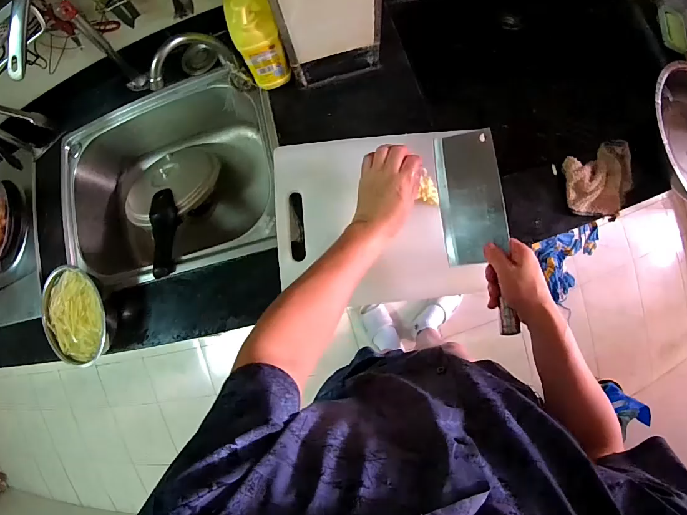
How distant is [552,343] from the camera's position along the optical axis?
0.408m

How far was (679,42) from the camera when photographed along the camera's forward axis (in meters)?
0.521

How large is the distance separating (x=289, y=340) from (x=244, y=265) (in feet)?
0.877

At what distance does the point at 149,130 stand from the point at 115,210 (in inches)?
9.32

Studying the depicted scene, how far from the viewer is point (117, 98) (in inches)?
31.16

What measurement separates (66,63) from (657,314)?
2.042m

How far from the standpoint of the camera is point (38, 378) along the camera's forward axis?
1.344 meters

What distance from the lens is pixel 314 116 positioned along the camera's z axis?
0.698m

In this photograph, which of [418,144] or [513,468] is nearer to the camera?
[513,468]

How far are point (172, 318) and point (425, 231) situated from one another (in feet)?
1.536

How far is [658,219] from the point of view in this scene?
1199 millimetres

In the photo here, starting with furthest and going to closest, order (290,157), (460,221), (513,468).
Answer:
(290,157)
(460,221)
(513,468)

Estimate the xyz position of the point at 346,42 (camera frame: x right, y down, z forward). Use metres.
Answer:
(0.001, -0.329, 0.522)

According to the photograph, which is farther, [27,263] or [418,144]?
[27,263]

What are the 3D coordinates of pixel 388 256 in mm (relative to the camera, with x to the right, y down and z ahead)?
(70, -1, 596)

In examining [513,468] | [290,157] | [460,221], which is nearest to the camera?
[513,468]

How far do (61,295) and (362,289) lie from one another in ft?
1.900

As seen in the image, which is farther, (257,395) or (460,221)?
(460,221)

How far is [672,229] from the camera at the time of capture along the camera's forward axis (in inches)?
46.76

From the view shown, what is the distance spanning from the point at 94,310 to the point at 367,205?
519 millimetres

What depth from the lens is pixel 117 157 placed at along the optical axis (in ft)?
2.608

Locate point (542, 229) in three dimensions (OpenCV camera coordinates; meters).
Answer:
(0.346, -0.043, 0.606)

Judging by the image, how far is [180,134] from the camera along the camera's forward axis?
0.839m
